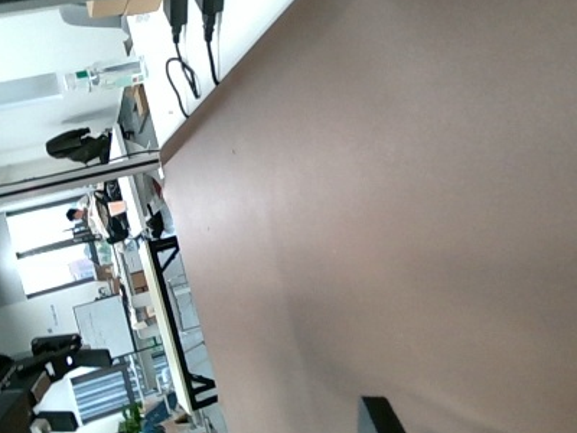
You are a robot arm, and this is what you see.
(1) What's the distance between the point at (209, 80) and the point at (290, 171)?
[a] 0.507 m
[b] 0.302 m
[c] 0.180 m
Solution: [b]
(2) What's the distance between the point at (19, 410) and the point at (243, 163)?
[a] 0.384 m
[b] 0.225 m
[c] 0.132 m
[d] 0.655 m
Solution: [d]
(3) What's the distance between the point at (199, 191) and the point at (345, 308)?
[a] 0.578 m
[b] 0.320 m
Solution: [a]
